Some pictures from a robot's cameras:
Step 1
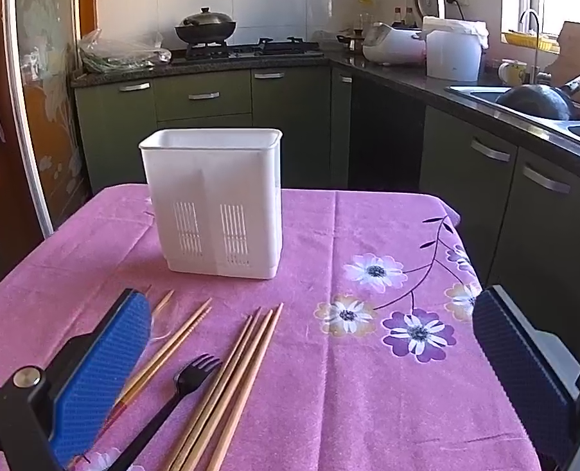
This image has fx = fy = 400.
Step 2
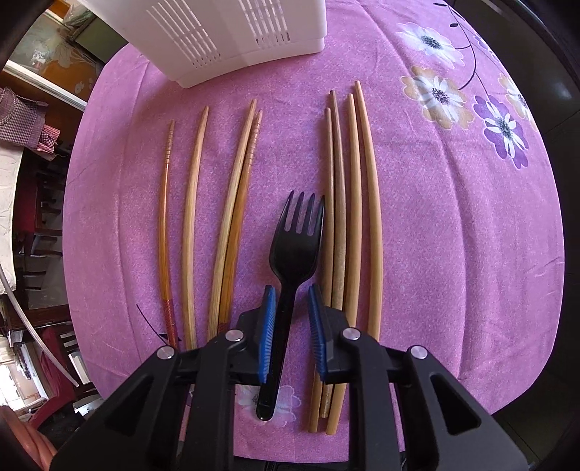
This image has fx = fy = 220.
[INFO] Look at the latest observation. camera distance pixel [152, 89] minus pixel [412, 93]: 1.7 inches
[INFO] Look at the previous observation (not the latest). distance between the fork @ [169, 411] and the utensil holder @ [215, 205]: 8.1 inches
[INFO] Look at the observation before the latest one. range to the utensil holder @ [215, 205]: 15.7 inches
